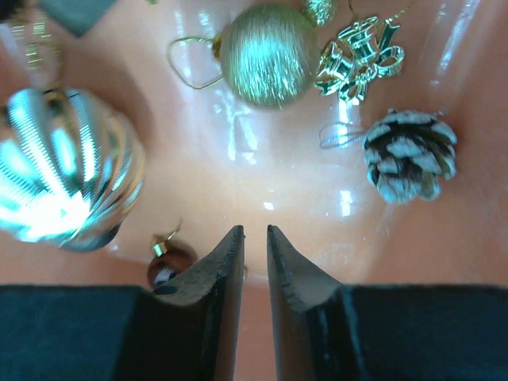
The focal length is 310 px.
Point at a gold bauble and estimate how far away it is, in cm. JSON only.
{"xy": [268, 55], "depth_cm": 10.9}
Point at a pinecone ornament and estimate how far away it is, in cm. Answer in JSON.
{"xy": [408, 146], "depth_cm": 12.2}
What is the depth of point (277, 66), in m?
0.111
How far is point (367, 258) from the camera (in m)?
0.218
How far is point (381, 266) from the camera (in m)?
0.209
